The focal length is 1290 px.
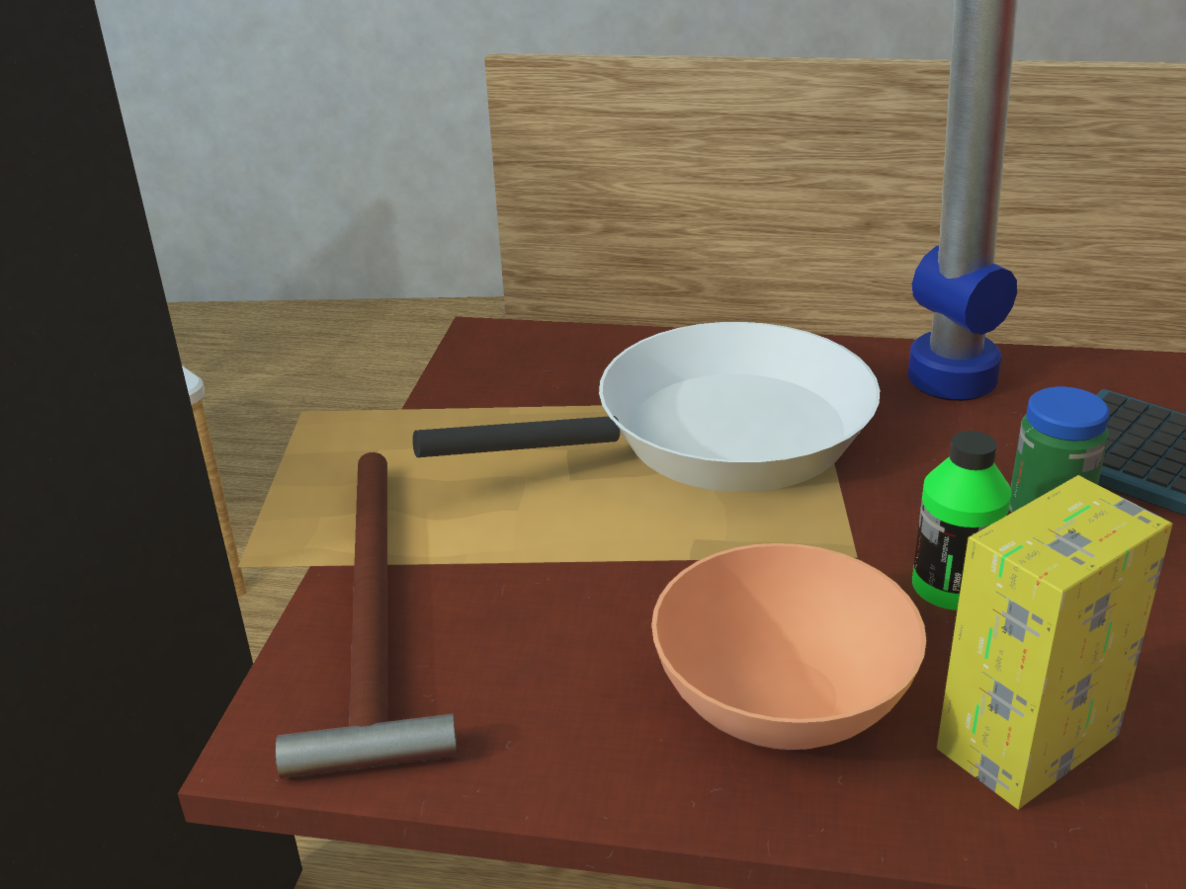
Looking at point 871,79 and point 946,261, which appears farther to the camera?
point 871,79

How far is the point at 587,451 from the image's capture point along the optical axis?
1112 mm

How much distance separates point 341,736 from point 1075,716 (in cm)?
44.3

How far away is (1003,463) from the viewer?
1.073 metres

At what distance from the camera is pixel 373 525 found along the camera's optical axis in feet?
3.242

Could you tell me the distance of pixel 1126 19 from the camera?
120.75 inches

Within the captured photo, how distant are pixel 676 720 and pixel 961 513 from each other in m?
0.240

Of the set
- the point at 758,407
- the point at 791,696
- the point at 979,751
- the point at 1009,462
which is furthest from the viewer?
the point at 758,407

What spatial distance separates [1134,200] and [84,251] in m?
1.087

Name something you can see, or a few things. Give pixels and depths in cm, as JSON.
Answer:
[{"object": "bottle", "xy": [957, 515], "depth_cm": 87.7}, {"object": "bowl", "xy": [788, 643], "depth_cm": 88.5}]

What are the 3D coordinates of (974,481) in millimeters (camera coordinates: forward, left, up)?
(873, -259, -25)

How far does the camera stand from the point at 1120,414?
3.608ft

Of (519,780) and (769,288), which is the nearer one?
(519,780)

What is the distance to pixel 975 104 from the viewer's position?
1022mm

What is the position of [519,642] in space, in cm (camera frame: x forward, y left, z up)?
(90.7, 5.2, -14.0)

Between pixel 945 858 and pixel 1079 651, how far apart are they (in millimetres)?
142

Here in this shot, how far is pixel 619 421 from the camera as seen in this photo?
3.622 feet

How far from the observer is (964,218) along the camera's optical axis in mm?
1079
